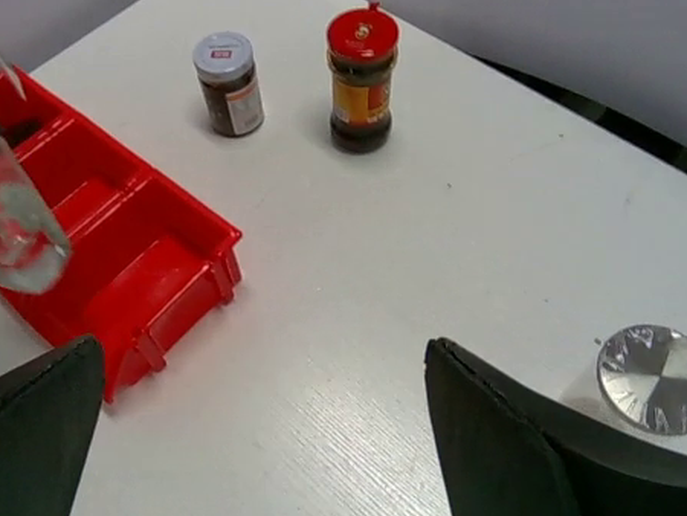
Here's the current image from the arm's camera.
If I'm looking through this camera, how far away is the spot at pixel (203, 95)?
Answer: 64cm, roughly.
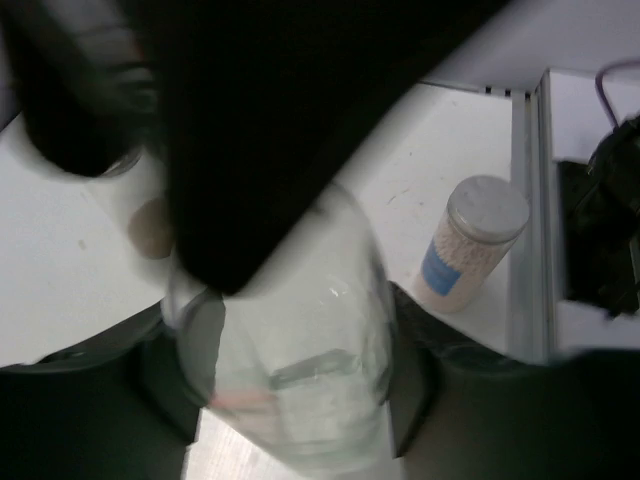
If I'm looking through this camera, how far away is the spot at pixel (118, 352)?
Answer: 8cm, roughly.
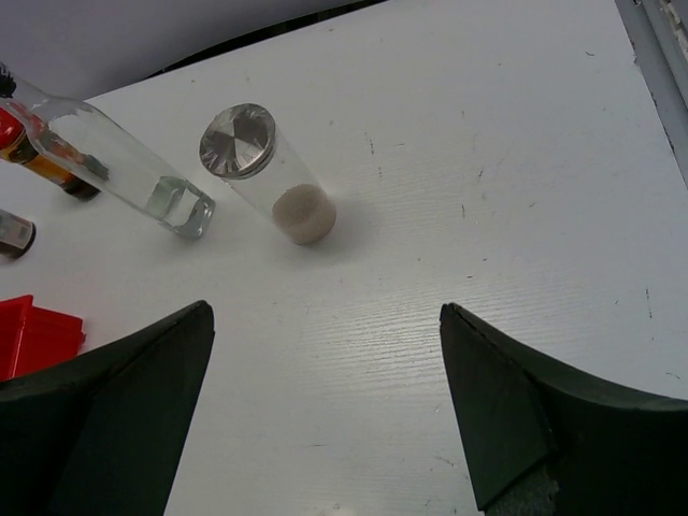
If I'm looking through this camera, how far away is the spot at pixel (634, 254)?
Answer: 35cm, roughly.
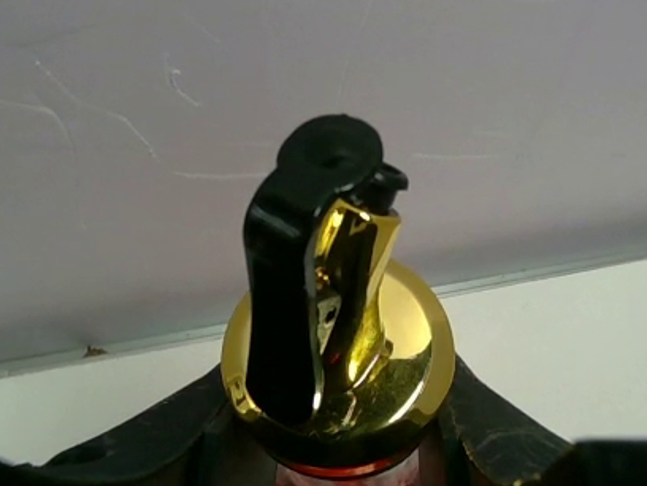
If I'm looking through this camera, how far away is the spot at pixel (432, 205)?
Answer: 42cm, roughly.
